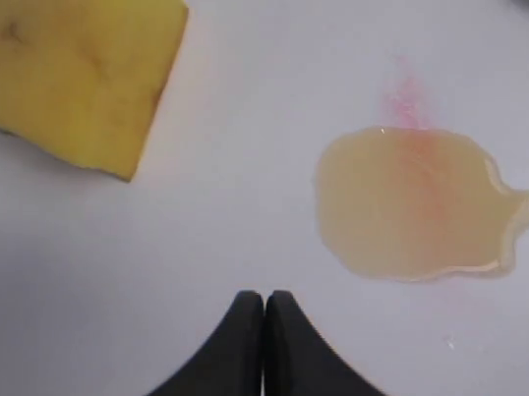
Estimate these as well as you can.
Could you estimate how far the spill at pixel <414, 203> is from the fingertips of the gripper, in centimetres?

16.7 centimetres.

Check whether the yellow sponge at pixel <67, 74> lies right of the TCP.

No.

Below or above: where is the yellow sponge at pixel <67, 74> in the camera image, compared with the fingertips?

Above.

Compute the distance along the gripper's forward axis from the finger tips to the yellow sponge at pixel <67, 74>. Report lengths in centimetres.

13.6 centimetres.

